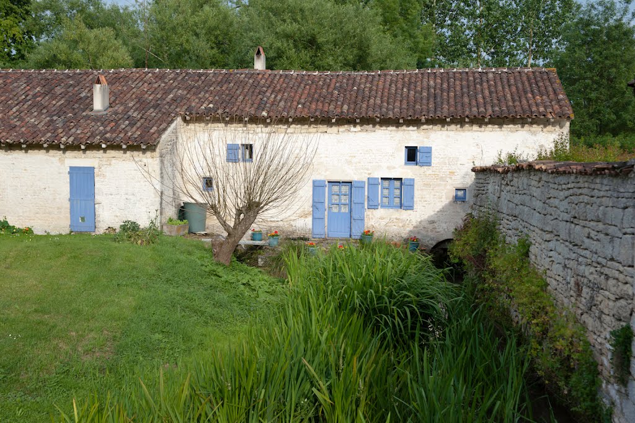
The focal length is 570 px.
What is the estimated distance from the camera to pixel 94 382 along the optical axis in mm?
6547

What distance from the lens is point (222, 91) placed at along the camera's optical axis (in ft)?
53.9

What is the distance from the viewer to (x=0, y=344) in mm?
7262

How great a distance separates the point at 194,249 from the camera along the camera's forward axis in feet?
42.8

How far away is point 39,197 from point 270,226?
19.9 feet

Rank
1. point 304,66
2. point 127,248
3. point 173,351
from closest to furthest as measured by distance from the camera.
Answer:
point 173,351, point 127,248, point 304,66

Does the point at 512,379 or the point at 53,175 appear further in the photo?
the point at 53,175

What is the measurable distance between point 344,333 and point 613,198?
292 centimetres

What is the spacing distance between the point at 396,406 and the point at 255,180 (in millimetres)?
7491

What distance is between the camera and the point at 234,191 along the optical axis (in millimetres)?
12914

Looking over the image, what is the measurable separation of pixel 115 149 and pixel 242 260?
14.3 feet

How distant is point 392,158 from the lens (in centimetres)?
1529

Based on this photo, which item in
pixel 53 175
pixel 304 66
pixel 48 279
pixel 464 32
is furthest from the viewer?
pixel 464 32

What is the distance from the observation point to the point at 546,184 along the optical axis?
6.93 meters

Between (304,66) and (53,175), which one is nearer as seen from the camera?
(53,175)

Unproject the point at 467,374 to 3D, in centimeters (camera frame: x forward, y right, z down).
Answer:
(525, 139, 151)

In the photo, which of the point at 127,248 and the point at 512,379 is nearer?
the point at 512,379

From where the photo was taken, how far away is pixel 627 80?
29.4 m

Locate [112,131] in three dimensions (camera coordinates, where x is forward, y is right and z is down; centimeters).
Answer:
(1441, -520, -204)

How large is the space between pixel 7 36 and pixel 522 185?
98.0 ft

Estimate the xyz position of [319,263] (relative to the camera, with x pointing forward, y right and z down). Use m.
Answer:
(8.69, 0.03, 0.79)

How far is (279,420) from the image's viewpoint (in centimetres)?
480

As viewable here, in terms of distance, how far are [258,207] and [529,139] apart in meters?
7.38
